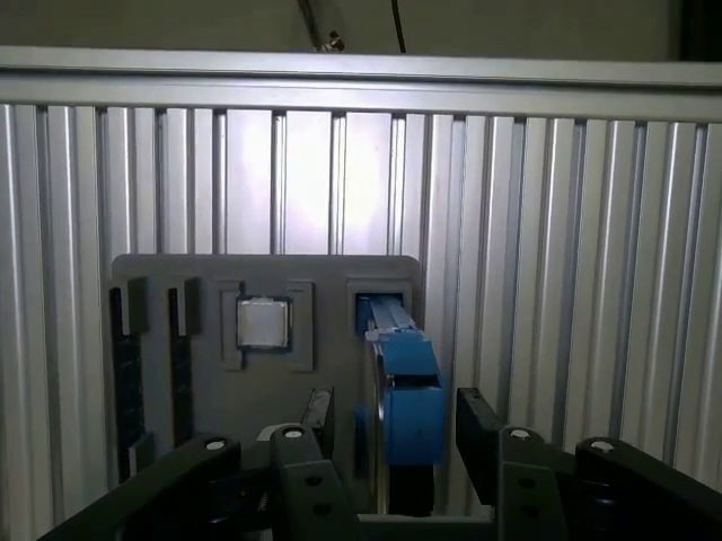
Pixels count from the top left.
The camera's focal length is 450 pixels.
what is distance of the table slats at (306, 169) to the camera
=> 11.6 in
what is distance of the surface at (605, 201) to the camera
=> 11.7 in
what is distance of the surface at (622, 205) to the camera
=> 11.6 in
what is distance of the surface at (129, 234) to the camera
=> 11.8 in
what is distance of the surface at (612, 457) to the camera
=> 3.9 in
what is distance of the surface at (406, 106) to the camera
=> 11.4 in
